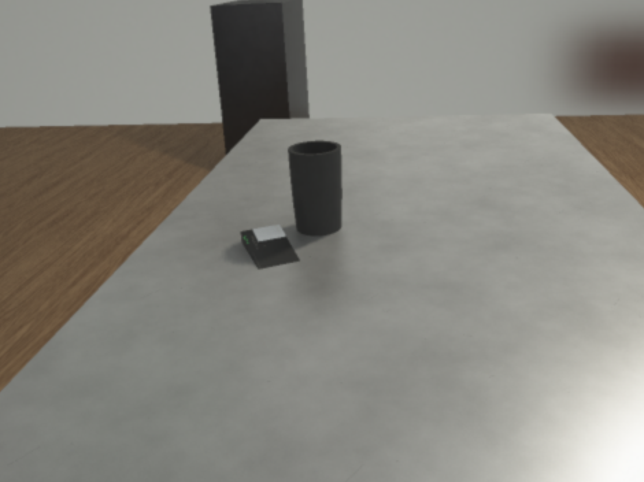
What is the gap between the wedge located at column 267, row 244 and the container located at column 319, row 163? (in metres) 0.018 metres.
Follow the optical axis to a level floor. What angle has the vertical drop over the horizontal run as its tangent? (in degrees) 24°.
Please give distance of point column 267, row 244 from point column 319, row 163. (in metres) 0.092 metres.
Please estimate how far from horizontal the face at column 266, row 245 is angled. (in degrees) 10°.
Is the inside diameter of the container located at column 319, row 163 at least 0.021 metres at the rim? Yes.
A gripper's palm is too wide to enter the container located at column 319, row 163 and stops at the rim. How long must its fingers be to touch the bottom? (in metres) 0.081 metres.
